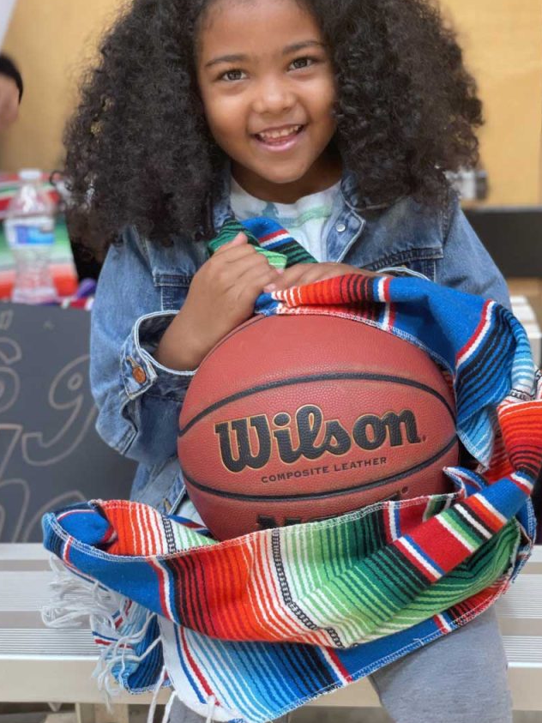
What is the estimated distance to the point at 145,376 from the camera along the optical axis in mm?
1546

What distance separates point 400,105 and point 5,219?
1.48m

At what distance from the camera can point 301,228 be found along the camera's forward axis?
167 cm

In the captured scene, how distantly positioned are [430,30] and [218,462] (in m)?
0.83

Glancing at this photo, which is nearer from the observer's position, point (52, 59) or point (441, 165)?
point (441, 165)

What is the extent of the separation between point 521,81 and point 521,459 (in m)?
1.76

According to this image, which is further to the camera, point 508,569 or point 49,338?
point 49,338

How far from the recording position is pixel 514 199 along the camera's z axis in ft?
9.54

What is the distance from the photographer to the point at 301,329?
4.46 ft

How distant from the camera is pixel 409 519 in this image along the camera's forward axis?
132 cm

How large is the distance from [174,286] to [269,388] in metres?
0.42

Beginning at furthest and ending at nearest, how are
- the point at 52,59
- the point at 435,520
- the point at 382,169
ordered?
1. the point at 52,59
2. the point at 382,169
3. the point at 435,520

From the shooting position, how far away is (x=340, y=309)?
141 cm

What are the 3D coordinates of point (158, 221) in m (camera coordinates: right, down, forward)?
(-0.17, -0.21, 1.65)

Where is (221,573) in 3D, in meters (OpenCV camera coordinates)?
(-0.06, 0.26, 1.34)

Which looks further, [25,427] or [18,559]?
[25,427]

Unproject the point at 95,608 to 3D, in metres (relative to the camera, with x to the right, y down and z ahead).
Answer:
(-0.24, 0.33, 1.49)

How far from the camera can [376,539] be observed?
4.30 feet

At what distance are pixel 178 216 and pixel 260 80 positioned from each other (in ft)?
0.78

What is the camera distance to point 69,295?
9.02 ft

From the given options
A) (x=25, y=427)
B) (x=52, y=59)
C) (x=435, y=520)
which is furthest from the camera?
(x=52, y=59)

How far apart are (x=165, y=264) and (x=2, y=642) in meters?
0.61

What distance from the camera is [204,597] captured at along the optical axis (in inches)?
52.9
